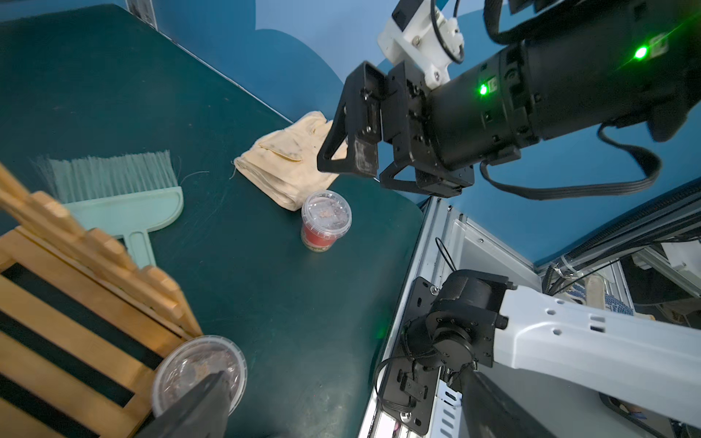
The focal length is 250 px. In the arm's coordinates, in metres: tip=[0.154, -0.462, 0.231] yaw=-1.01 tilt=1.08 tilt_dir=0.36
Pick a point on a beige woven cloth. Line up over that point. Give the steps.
Beige woven cloth: at (278, 165)
Going straight down, the gripper lands at: (275, 397)
Gap right in the picture ≈ -0.042 m
Gap up in the picture ≈ 0.302 m
Picture right, in the arm's axes = (cos(yaw), sin(yaw)) = (cos(-1.01), sin(-1.01)) = (0.532, -0.847)
Picture up, in the arm's axes = (-sin(yaw), cos(yaw)) = (0.847, 0.532)
Move = gap right × picture right + gap up × picture up = -0.042 × (0.532, -0.847) + 0.302 × (0.847, 0.532) = (0.233, 0.196) m
Target = tip + move = (0.154, -0.462) + (0.233, 0.196) = (0.387, -0.266) m
Length of the move = √(0.233² + 0.196²) = 0.304 m
Lined up already (within 0.02 m)? 0.304 ≥ 0.02, so no
